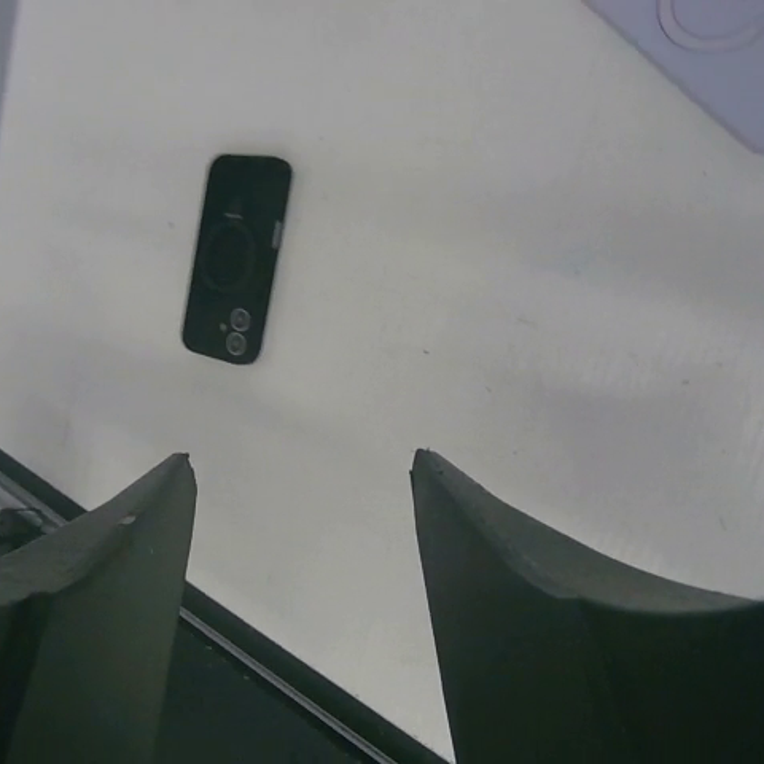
- The phone at 249,187, length end to end?
[A] 4 in
[B] 6 in
- B
- What is the distance between the camera and the phone at 249,187?
[A] 36 in
[B] 72 in
[C] 18 in
- C
